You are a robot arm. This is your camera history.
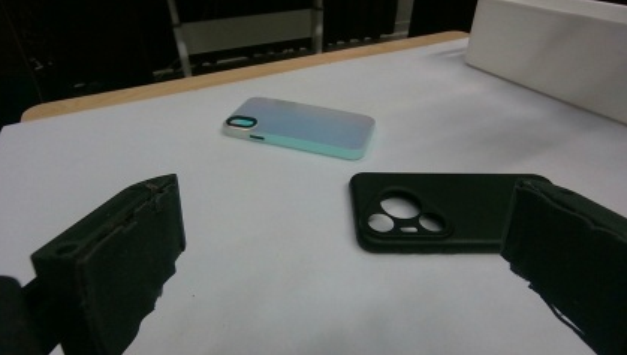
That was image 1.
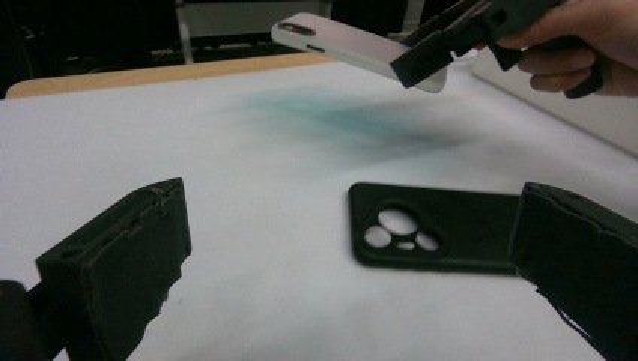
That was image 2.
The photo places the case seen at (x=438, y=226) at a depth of 0.230 meters.
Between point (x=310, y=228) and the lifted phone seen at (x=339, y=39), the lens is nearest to point (x=310, y=228).
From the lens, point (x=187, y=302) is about 0.184 meters away.
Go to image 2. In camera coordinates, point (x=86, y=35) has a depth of 1.556 meters.
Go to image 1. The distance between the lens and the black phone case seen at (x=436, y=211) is 0.230 meters.
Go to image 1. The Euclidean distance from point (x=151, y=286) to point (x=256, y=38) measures 1.874 meters.
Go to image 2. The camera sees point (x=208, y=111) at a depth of 0.343 meters.
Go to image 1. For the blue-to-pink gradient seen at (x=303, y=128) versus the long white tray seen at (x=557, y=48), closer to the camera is the blue-to-pink gradient.
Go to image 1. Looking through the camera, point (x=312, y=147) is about 0.303 meters away.
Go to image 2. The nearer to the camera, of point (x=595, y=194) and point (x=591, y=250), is point (x=591, y=250).
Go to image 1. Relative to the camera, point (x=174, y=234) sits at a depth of 0.084 meters.
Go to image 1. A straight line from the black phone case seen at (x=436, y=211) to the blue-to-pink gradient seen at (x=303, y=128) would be 0.153 meters long.
